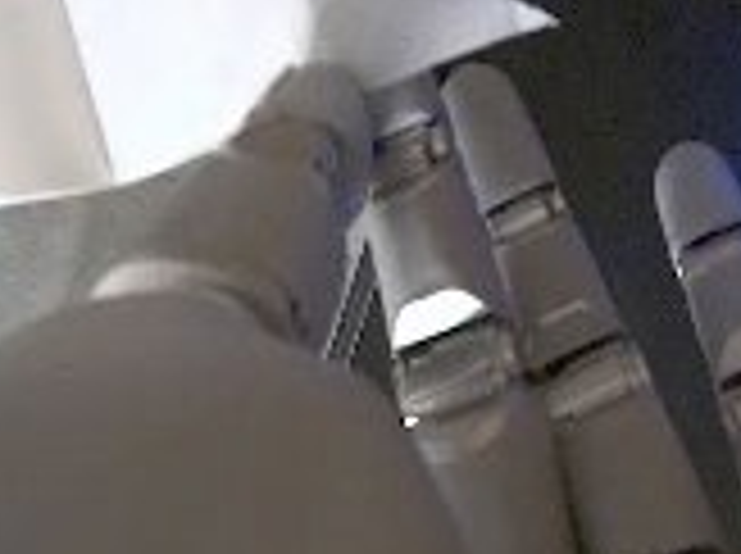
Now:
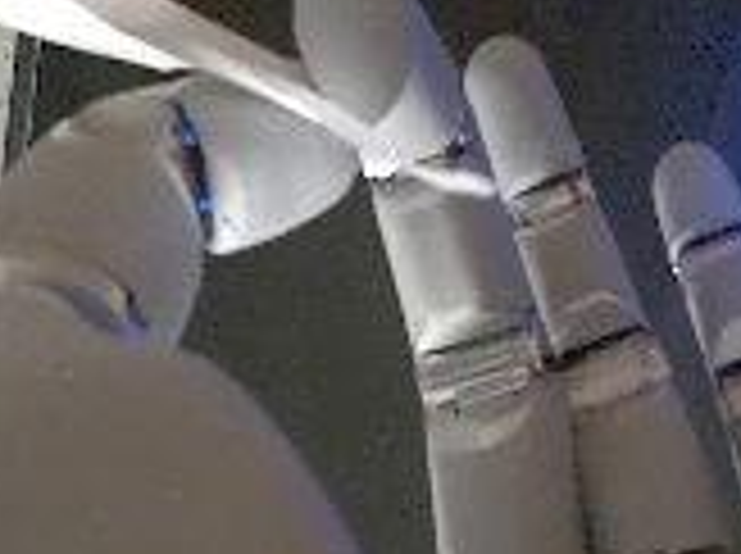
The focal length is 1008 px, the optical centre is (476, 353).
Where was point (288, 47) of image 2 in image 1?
hidden
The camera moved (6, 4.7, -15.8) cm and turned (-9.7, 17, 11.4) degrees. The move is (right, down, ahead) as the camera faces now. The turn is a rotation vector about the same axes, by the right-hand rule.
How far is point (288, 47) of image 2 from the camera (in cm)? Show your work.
Same point in image 1: hidden, so can't triangulate
Depth by eye ≈ 68.0 cm
